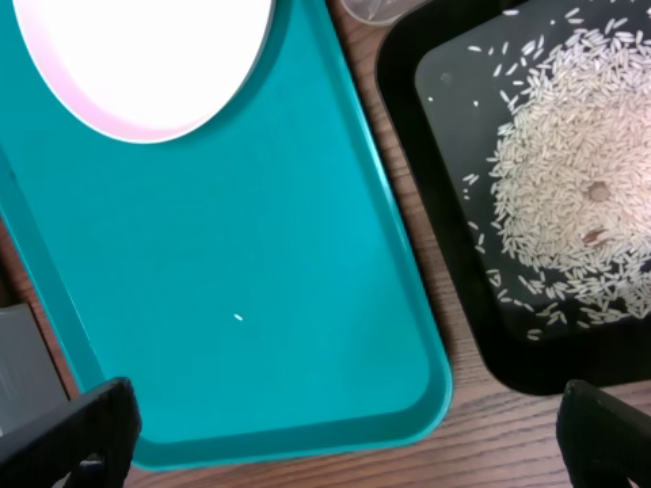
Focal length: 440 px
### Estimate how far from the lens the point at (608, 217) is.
21 centimetres

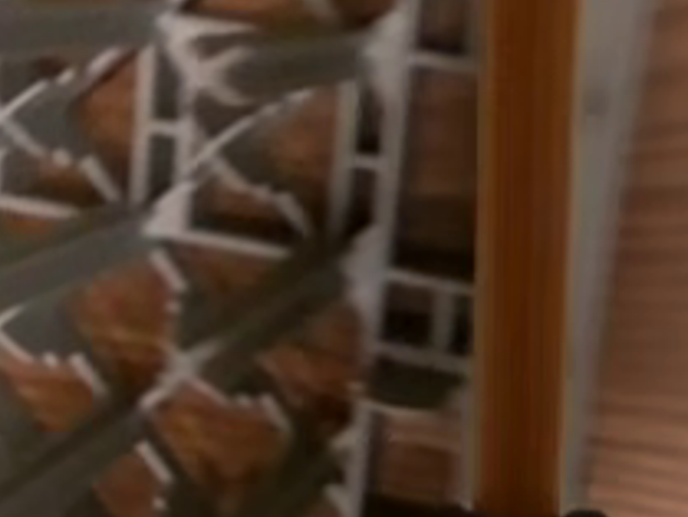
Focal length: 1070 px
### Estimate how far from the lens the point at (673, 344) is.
26 centimetres

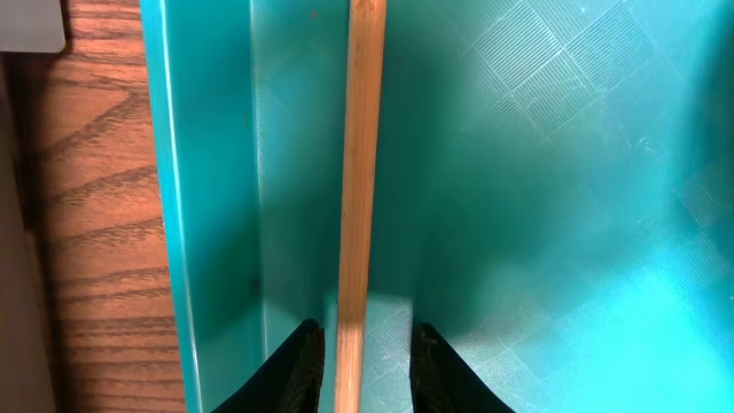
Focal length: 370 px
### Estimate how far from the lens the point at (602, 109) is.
8 centimetres

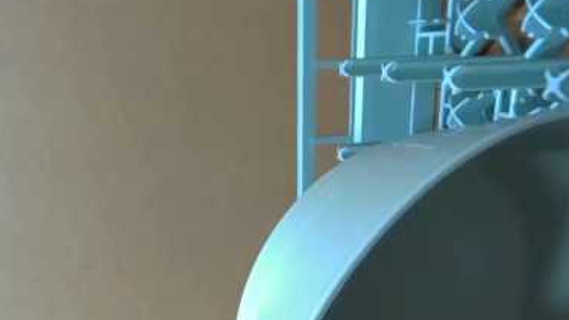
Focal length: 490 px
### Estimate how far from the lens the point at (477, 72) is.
20 centimetres

